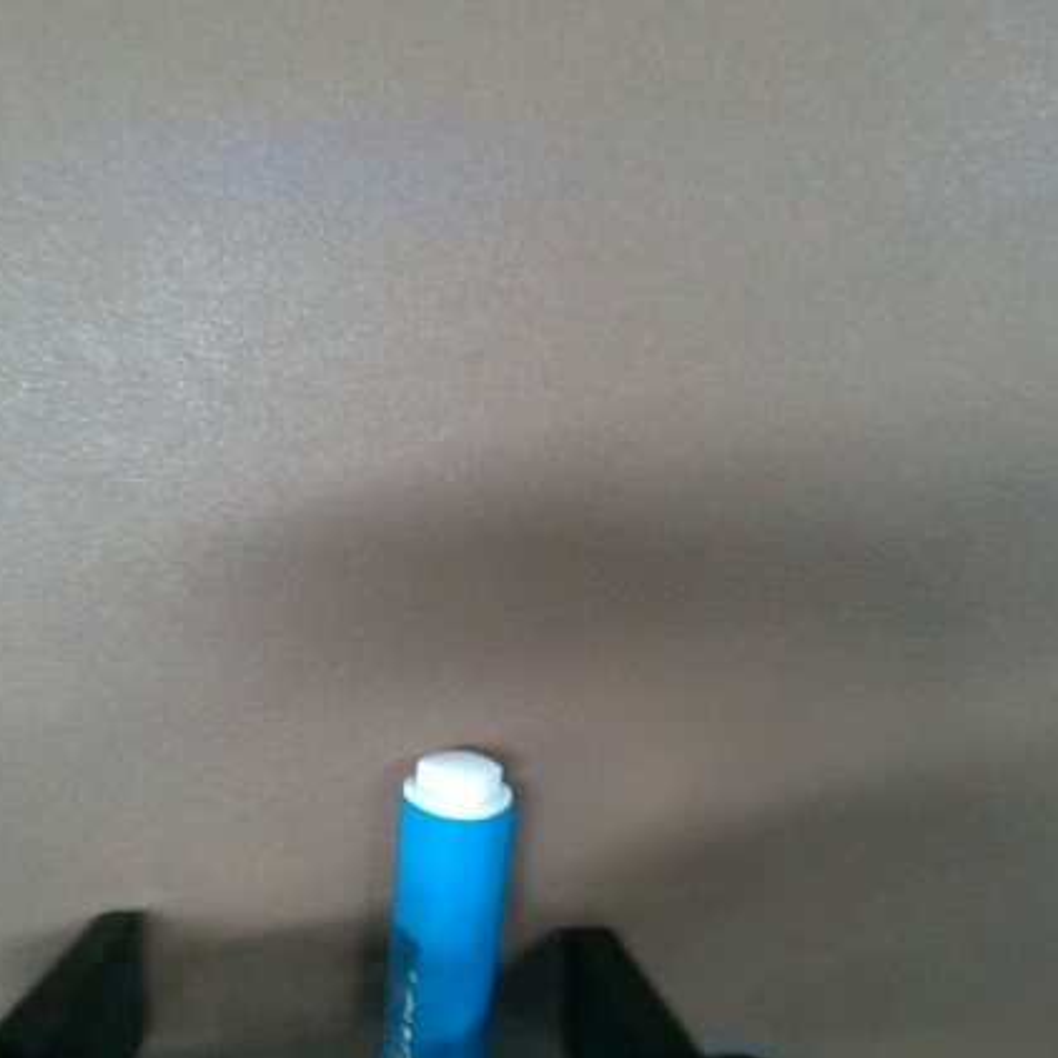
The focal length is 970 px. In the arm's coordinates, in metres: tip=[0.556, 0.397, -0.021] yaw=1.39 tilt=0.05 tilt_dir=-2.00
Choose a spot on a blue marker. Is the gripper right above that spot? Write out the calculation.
Blue marker: pixel (445, 981)
Where the gripper would land: (366, 958)
Gap right in the picture ≈ 0.015 m
Gap up in the picture ≈ 0.009 m, ignoring height (the point only appears below the landing spot because of the viewpoint)
Picture right, in the arm's axes = (cos(yaw), sin(yaw)) = (cos(1.39), sin(1.39)) = (0.180, 0.984)
Picture up, in the arm's axes = (-sin(yaw), cos(yaw)) = (-0.984, 0.180)
Move = gap right · picture right + gap up · picture up = 0.015 · (0.180, 0.984) + 0.009 · (-0.984, 0.180) = (-0.006, 0.016) m
New position = tip + move = (0.556, 0.397) + (-0.006, 0.016) = (0.550, 0.413) m
Distance to move = √((-0.006)² + 0.016²) = 0.017 m
Lined up (within 0.02 m)? 0.017 < 0.02, so yes
